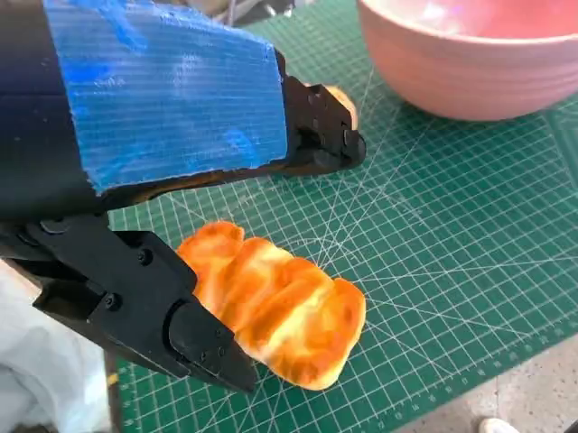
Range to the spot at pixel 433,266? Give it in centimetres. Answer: 21.7cm
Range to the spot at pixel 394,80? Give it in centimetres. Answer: 25.9cm
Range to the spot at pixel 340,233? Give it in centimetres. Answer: 24.0cm
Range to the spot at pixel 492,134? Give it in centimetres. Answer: 27.2cm
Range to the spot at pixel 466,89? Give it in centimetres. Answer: 21.8cm
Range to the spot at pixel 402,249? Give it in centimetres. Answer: 22.6cm
